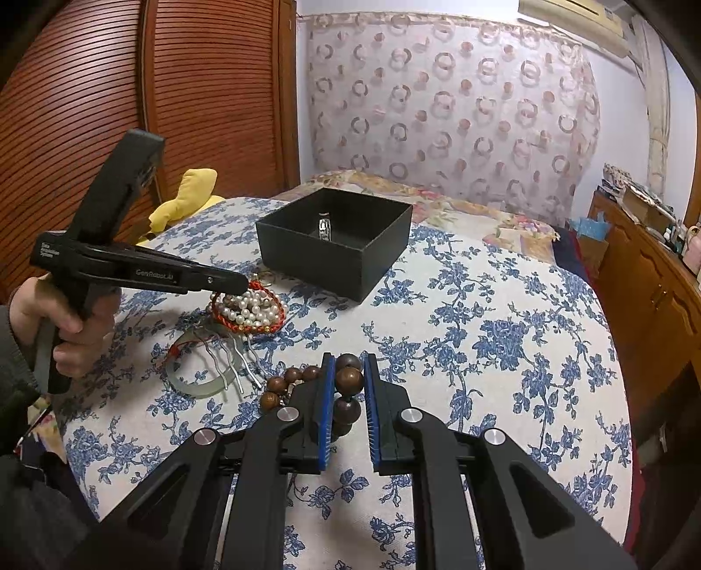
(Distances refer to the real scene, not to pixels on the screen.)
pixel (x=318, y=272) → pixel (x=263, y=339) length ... 3 in
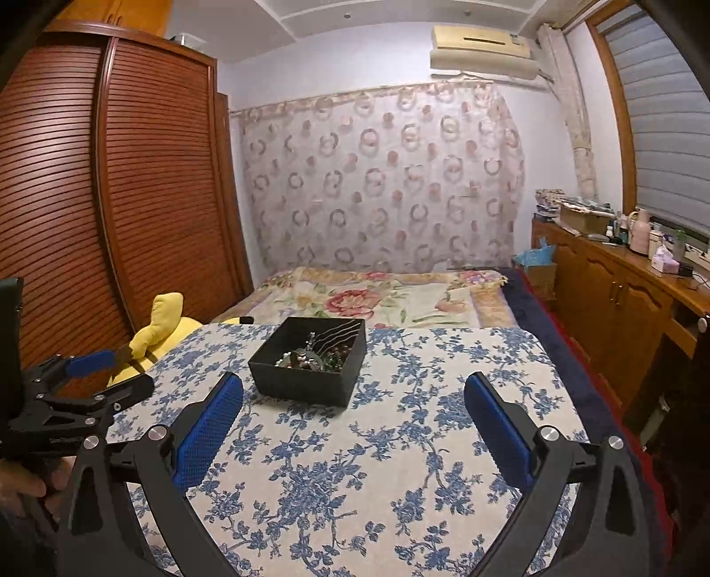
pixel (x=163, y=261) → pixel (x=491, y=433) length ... 47 in
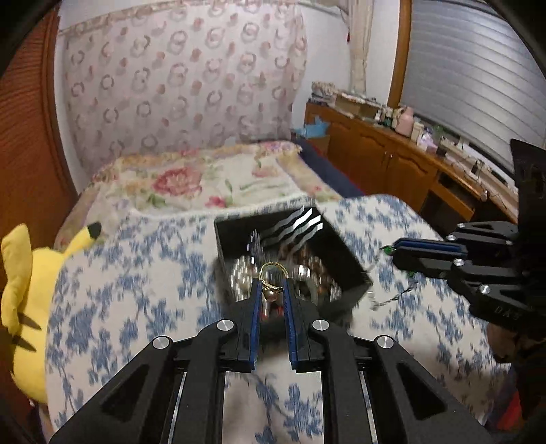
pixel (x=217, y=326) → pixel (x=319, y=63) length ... 97 in
